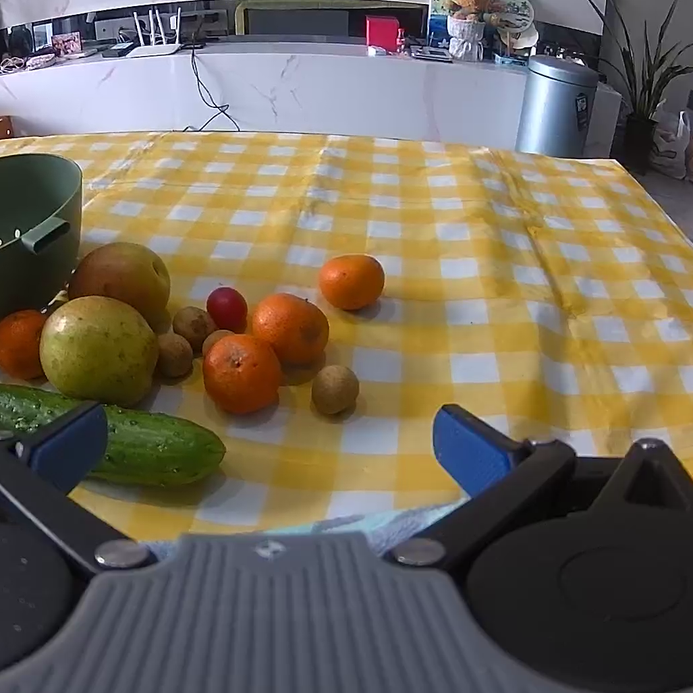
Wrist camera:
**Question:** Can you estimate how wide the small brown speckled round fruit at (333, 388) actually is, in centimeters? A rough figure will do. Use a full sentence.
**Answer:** The width across the small brown speckled round fruit at (333, 388) works out to 3 centimeters.

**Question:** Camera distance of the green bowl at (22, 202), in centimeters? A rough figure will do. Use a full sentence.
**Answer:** From the viewpoint of this photo, the green bowl at (22, 202) is 43 centimeters away.

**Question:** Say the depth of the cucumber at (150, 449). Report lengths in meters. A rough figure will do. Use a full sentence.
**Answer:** From the lens, the cucumber at (150, 449) is about 0.22 meters away.

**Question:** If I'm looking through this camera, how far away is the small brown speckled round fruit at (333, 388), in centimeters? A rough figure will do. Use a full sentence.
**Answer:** The camera sees the small brown speckled round fruit at (333, 388) at a depth of 27 centimeters.

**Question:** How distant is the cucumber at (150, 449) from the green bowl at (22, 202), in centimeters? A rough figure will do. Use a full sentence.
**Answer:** A straight line from the green bowl at (22, 202) to the cucumber at (150, 449) would be 31 centimeters long.

